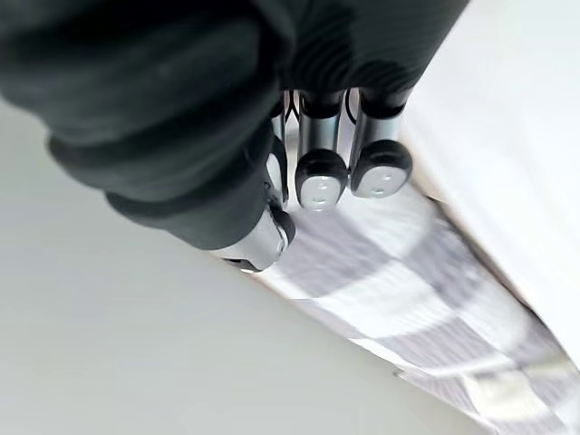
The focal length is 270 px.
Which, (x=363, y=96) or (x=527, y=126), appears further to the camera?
(x=527, y=126)

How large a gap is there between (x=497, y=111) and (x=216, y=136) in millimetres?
145

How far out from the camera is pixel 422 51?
6.1 cm

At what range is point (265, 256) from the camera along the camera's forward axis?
103 mm

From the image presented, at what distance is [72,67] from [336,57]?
4.9 centimetres

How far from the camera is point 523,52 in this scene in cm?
10.2

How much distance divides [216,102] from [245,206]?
0.028 meters

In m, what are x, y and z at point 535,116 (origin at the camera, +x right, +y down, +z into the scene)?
(0.112, -0.050, 0.120)

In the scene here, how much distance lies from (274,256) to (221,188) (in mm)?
57

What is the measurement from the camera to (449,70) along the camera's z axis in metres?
0.127

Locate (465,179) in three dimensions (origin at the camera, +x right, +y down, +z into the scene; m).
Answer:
(0.122, -0.033, 0.184)

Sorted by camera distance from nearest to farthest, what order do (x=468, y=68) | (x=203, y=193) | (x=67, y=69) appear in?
(x=67, y=69), (x=203, y=193), (x=468, y=68)

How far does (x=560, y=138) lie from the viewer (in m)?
0.121

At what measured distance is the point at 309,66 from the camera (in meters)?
0.062

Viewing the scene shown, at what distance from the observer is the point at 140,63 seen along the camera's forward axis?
3.7 cm

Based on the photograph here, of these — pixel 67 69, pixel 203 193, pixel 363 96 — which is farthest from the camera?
pixel 363 96

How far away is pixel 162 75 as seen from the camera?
0.127ft

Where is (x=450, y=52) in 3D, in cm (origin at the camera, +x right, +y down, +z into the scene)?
(7.4, -7.8, 12.0)

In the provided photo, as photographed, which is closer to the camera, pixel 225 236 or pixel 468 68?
pixel 225 236

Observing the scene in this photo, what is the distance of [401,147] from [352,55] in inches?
1.94

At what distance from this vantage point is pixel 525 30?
0.315ft

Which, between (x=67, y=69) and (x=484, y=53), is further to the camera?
(x=484, y=53)

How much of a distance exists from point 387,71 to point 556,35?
0.261 feet
